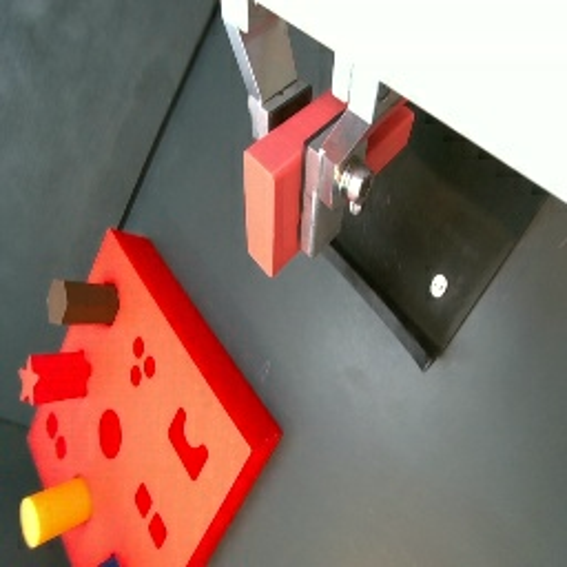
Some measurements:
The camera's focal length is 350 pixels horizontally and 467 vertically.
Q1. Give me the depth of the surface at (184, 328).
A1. 31.5 cm

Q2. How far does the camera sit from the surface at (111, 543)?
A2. 32.6 cm

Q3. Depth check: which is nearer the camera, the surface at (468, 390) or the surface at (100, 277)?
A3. The surface at (468, 390)

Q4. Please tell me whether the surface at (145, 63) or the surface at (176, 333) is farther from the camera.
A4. The surface at (145, 63)

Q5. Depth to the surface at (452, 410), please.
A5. 23.6 cm

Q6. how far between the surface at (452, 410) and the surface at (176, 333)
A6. 22.0 cm

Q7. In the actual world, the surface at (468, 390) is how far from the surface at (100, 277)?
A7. 34.0 cm

